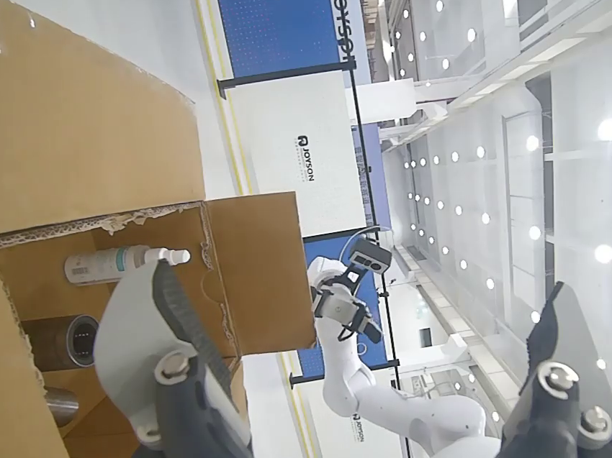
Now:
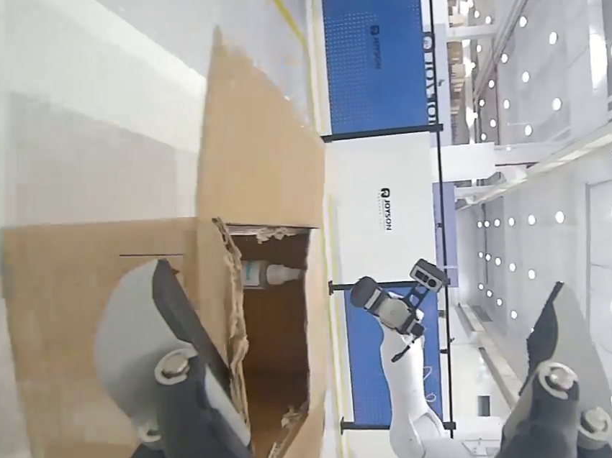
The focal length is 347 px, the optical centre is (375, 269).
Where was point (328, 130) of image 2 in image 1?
[229, 73]
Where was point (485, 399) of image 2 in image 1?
[426, 331]
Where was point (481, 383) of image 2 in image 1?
[421, 317]
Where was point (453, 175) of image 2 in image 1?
[375, 115]
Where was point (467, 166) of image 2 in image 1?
[389, 105]
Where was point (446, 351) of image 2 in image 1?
[384, 295]
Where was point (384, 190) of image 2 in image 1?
[301, 138]
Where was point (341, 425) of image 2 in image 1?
[290, 380]
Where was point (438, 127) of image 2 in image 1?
[351, 65]
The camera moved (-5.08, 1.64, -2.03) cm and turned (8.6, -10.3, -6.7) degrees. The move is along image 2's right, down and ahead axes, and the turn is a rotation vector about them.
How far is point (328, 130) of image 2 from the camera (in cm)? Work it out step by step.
In image 1: (229, 73)
Lens distortion: small
Without the rotation = (229, 73) rotated by (-8.6, 10.3, 6.7) degrees = (323, 134)
Disparity in x = 323 - 328 = -5 px, too small to triangulate
Depth by eye: about 304.2 cm
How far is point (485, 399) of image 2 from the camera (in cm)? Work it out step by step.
In image 1: (426, 331)
Lens distortion: small
Without the rotation = (426, 331) rotated by (-8.6, 10.3, 6.7) degrees = (484, 401)
Disparity in y = 401 - 399 = 2 px, too small to triangulate
Depth by eye: about 674.0 cm
